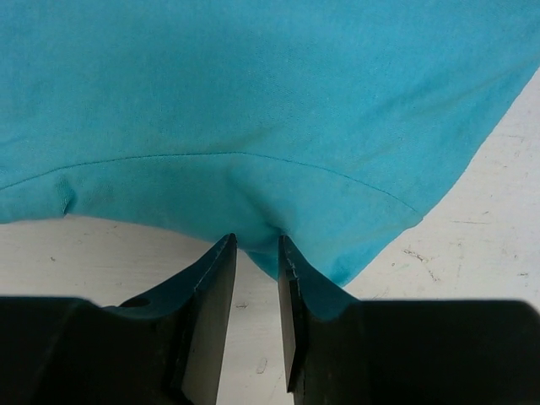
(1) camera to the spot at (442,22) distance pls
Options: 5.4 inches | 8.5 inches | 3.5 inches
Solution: 5.4 inches
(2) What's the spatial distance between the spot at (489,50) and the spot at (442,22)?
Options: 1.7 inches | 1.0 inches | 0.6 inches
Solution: 1.0 inches
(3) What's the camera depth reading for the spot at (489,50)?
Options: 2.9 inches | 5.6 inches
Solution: 5.6 inches
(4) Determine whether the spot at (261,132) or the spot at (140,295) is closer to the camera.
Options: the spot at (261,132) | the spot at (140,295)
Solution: the spot at (140,295)
